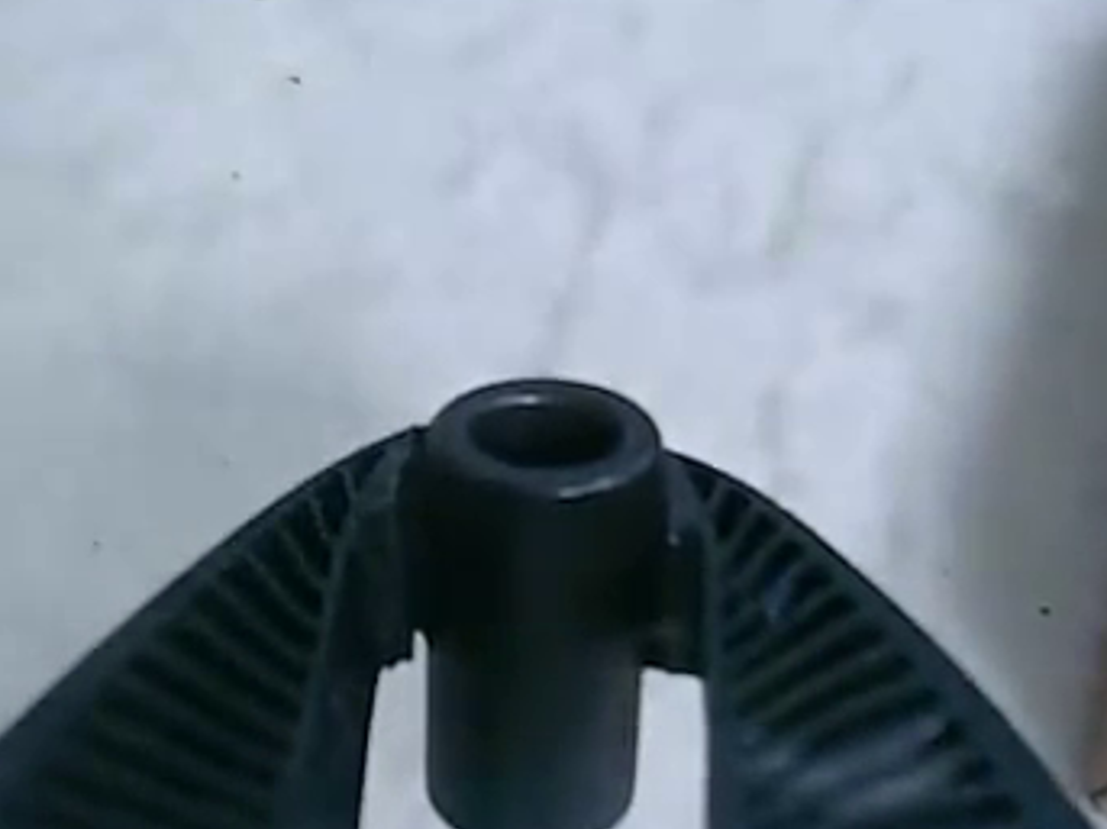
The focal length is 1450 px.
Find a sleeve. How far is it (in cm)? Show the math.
Location: (534, 617)
Edge pixels: (411, 609), (662, 624)
Size in pixels = √((662 − 411)² + (624 − 609)²) = 251 px
True size ≈ 2.2 cm
Depth = focal length × true size / size in pixels = 1450 × 2.2 / 251 = 12.7 cm
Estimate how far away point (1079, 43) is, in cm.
26.6
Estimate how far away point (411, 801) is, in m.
0.18
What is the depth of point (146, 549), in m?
0.19
